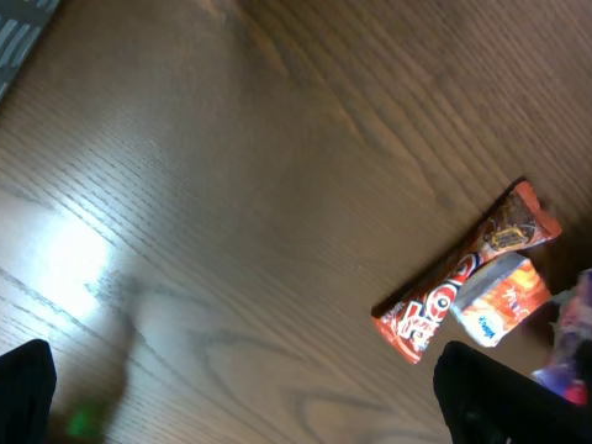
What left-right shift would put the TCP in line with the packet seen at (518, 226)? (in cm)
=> Right 22.3cm
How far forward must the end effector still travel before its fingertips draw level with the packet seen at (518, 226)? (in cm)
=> About 21.7cm
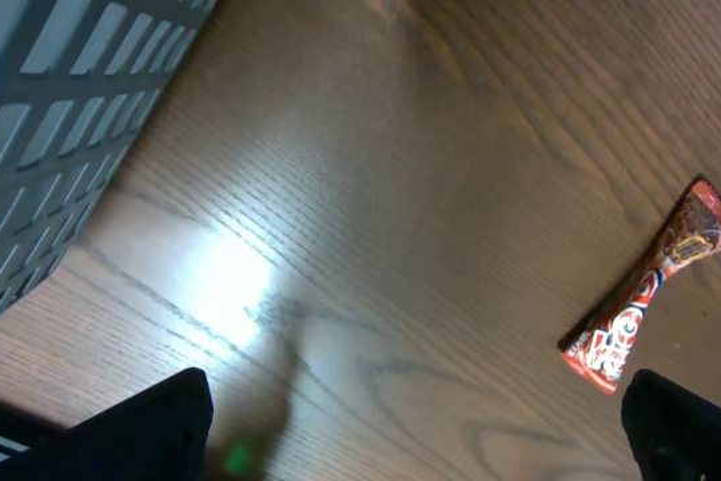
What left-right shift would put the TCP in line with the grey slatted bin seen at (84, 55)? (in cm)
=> Left 11.5cm
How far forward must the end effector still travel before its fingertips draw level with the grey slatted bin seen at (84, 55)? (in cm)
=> About 9.2cm
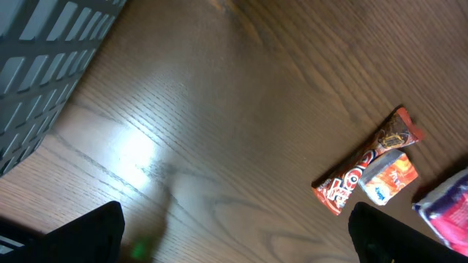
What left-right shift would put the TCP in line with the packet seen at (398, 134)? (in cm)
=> Right 22.3cm
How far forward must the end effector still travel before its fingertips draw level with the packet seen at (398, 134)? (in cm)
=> About 21.6cm
